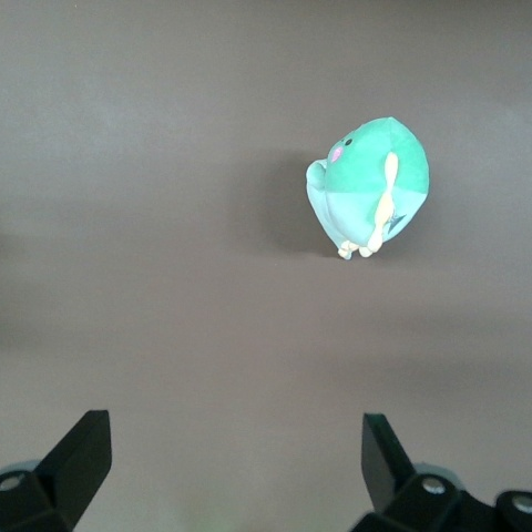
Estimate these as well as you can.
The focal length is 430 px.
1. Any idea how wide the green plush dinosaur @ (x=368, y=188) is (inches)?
approximately 4.2 inches
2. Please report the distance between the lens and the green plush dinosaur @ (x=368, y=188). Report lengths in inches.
approximately 16.0 inches
